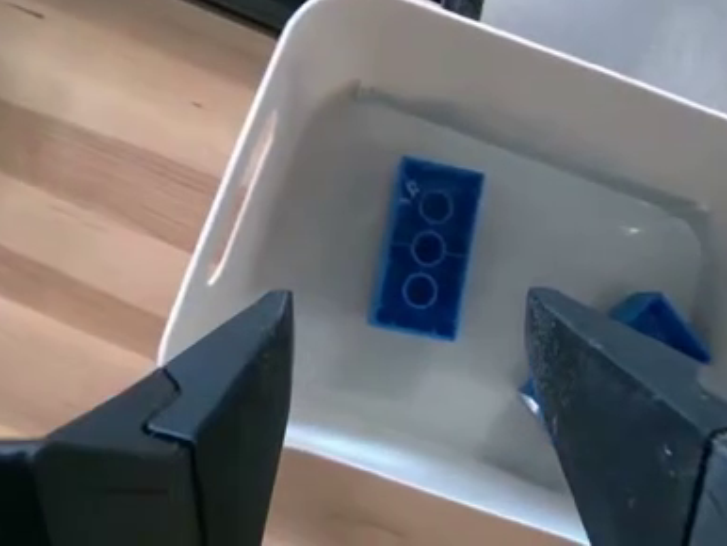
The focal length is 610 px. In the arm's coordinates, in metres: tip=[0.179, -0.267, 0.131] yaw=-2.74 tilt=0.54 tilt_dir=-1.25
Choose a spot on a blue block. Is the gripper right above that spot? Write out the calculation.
Blue block: pixel (437, 189)
Where the gripper would land: (371, 316)
Offset right in the image ≈ 0.026 m
Offset up in the image ≈ 0.050 m
Image right, in the arm's axes = (cos(yaw), sin(yaw)) = (cos(-2.74), sin(-2.74)) = (-0.920, -0.391)
Image up, in the arm's axes = (-sin(yaw), cos(yaw)) = (0.391, -0.920)
Move = offset right * image right + offset up * image up = 0.026 * (-0.920, -0.391) + 0.050 * (0.391, -0.920) = (-0.004, -0.056) m
Target = tip + move = (0.179, -0.267) + (-0.004, -0.056) = (0.175, -0.323) m
Distance to move = sqrt((-0.004)^2 + (-0.056)^2) = 0.056 m
Lined up (within 0.02 m)? 0.056 >= 0.02, so no
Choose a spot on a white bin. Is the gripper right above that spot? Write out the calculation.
White bin: pixel (646, 196)
Where the gripper would land: (371, 316)
Offset right in the image ≈ 0.117 m
Offset up in the image ≈ 0.051 m
Image right, in the arm's axes = (cos(yaw), sin(yaw)) = (cos(-2.74), sin(-2.74)) = (-0.920, -0.391)
Image up, in the arm's axes = (-sin(yaw), cos(yaw)) = (0.391, -0.920)
Move = offset right * image right + offset up * image up = 0.117 * (-0.920, -0.391) + 0.051 * (0.391, -0.920) = (-0.088, -0.093) m
Target = tip + move = (0.179, -0.267) + (-0.088, -0.093) = (0.091, -0.360) m
Distance to move = sqrt((-0.088)^2 + (-0.093)^2) = 0.128 m
Lined up (within 0.02 m)? 0.128 >= 0.02, so no
